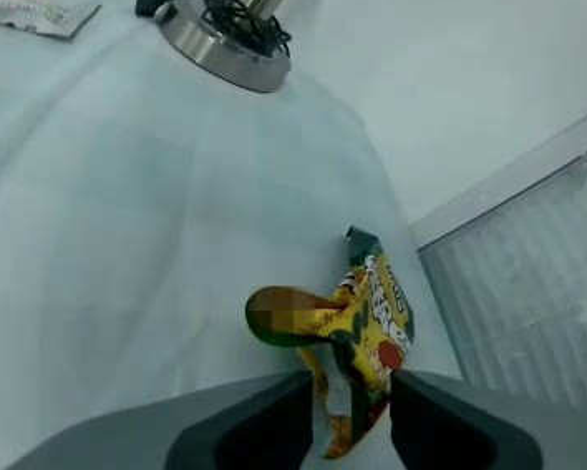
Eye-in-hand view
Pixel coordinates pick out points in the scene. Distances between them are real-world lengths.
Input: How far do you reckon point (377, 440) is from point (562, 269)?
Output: Around 11 inches.
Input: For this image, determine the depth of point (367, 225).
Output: Around 10 inches.
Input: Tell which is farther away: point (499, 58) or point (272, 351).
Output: Point (499, 58).
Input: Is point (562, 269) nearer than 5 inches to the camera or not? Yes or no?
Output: No.
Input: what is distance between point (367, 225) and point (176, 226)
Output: Around 7 inches.
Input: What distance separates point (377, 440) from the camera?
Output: Around 5 inches.
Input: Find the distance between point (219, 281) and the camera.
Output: Around 5 inches.
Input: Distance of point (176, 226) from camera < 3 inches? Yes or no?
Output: No.
